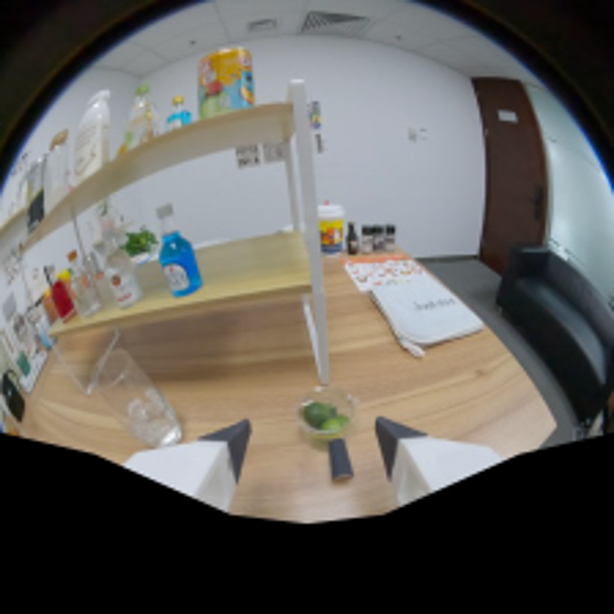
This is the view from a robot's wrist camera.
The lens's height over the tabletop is 26.9 centimeters.
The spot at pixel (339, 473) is 4.9 centimeters above the tabletop.
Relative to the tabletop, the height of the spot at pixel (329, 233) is 7.3 centimeters.
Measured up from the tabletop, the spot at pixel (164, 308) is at 15.8 centimeters.
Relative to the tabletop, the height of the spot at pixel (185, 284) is 17.3 centimeters.
